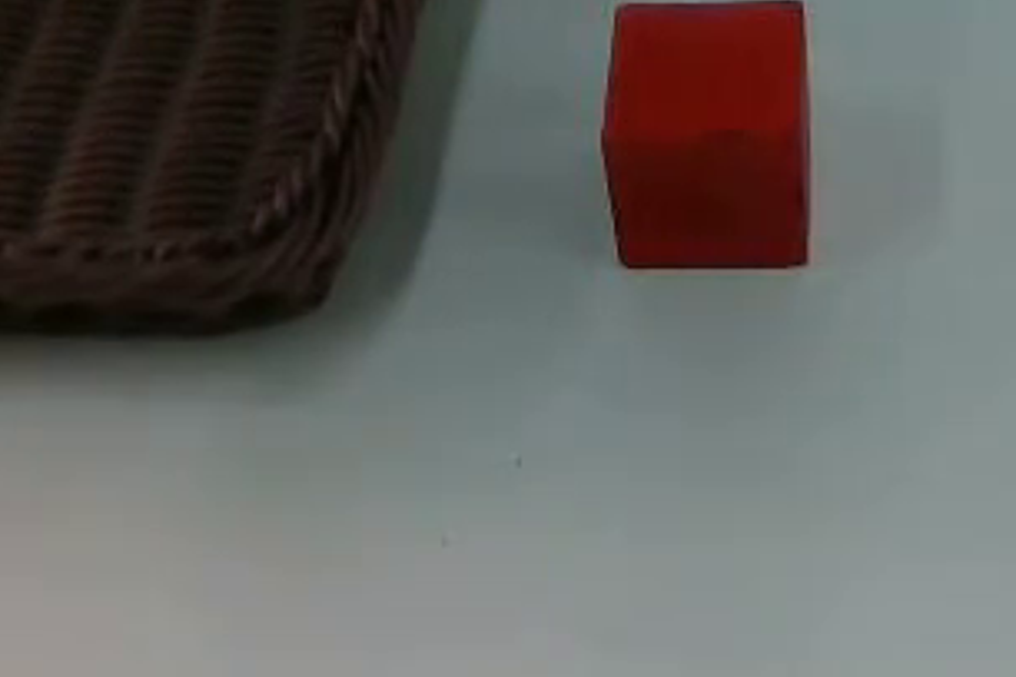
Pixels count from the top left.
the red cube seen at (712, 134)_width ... 4.9 centimetres
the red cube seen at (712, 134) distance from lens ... 48.2 centimetres
